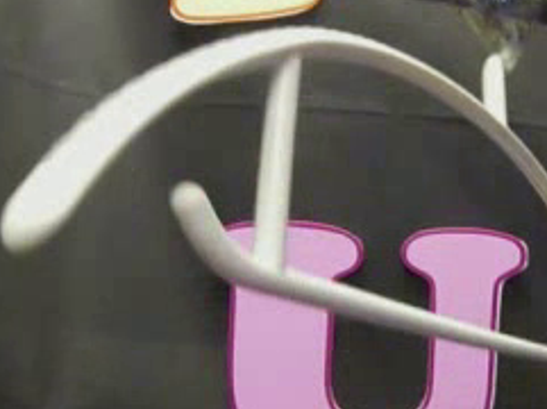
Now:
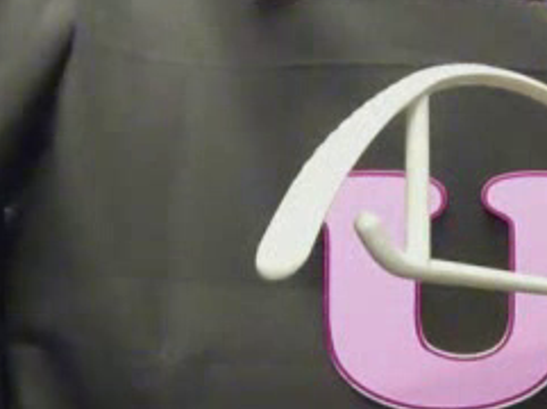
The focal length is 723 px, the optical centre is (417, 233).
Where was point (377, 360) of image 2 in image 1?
out of view
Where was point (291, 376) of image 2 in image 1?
out of view
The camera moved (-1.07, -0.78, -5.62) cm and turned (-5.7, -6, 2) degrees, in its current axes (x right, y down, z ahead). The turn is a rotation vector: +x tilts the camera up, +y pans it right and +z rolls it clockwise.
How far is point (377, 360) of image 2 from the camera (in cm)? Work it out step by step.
In image 1: out of view, so can't triangulate
Depth ≈ 69.8 cm
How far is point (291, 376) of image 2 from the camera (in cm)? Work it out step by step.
In image 1: out of view, so can't triangulate
Depth ≈ 68.7 cm
